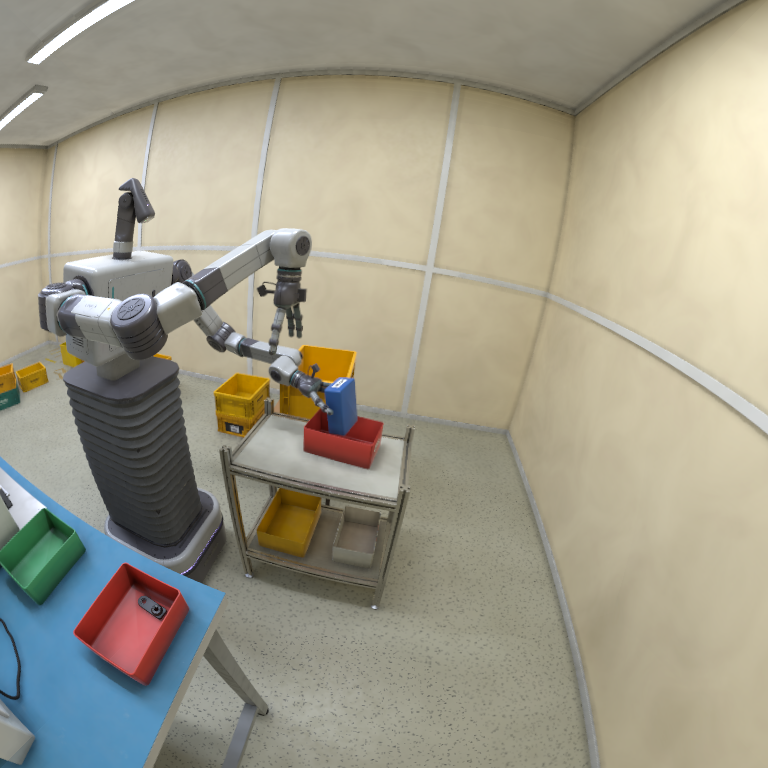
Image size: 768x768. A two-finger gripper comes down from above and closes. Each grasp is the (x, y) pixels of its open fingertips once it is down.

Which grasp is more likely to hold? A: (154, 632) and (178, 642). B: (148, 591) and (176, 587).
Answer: A

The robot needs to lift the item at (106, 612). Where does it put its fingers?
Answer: [[154, 600], [169, 579]]

